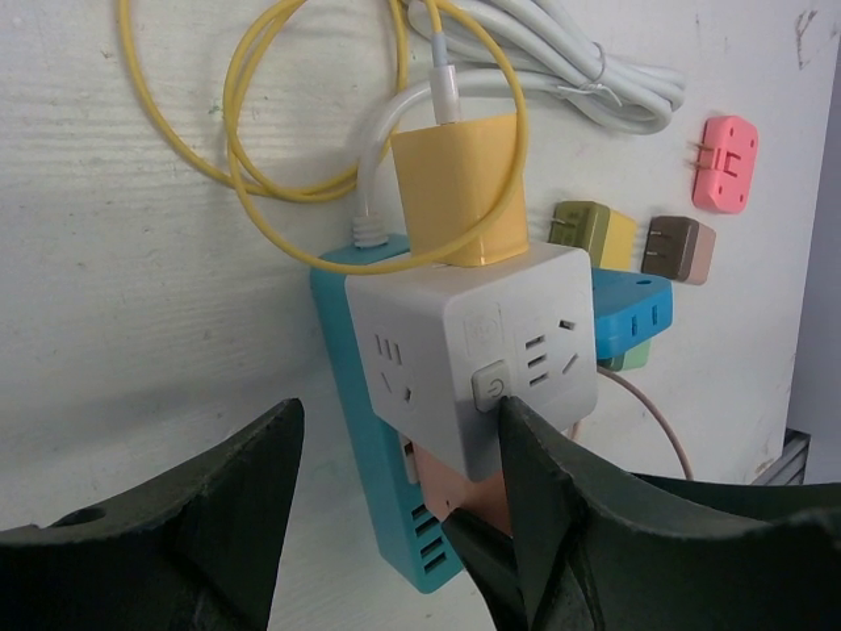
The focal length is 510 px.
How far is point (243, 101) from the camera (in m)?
0.172
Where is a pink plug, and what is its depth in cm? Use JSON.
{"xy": [726, 164], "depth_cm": 35.6}
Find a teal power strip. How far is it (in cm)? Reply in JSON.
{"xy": [413, 544], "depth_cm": 21.6}
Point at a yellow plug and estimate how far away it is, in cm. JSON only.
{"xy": [454, 164], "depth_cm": 14.0}
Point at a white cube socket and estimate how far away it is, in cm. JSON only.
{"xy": [454, 341], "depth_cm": 13.2}
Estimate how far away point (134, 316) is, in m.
0.165
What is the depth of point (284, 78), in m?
0.178
